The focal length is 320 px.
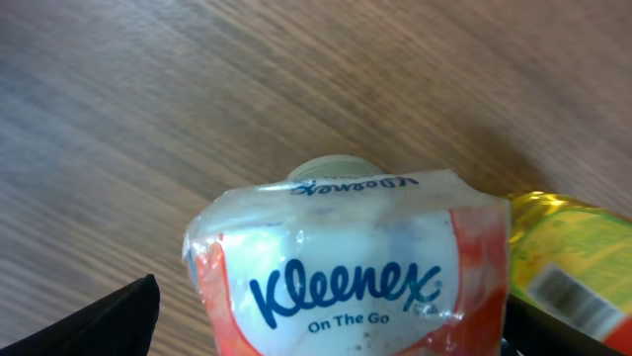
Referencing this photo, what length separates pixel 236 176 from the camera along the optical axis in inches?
6.32

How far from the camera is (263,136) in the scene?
0.155 meters

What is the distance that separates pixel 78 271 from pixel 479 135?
0.223m

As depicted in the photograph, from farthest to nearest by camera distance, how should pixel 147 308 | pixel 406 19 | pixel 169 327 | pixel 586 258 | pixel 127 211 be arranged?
pixel 169 327, pixel 127 211, pixel 406 19, pixel 586 258, pixel 147 308

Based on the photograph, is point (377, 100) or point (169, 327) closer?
point (377, 100)

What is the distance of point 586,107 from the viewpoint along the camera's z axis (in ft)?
0.505

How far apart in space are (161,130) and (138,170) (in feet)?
0.080

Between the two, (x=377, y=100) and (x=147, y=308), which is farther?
(x=377, y=100)

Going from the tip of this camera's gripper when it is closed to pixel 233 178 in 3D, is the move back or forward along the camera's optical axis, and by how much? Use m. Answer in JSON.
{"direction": "forward", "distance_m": 0.066}

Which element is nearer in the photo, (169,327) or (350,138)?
(350,138)

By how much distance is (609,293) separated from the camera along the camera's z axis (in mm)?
105

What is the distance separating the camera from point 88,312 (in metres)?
0.070

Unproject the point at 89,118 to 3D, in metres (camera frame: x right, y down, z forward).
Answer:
(-0.107, -0.028, 0.151)

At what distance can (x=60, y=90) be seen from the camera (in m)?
0.148

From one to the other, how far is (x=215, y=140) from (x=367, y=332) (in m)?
0.121

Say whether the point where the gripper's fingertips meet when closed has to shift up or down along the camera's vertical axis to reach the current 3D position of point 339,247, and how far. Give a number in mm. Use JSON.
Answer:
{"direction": "up", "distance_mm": 22}

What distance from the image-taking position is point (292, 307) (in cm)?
6.0

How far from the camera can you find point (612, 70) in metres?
0.150

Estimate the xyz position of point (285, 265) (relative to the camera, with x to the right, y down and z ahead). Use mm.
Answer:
(-5, 17, 60)

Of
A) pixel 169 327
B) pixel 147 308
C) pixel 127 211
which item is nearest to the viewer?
pixel 147 308

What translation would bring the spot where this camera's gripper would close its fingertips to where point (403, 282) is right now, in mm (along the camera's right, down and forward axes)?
(17, -15, -34)

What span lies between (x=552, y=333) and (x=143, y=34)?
175mm

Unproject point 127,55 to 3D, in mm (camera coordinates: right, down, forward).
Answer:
(-84, -55, 144)

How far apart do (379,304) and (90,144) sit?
0.159 meters

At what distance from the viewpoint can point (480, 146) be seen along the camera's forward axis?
15.8 centimetres

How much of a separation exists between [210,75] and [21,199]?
118 mm

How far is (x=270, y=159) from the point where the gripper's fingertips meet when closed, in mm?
80
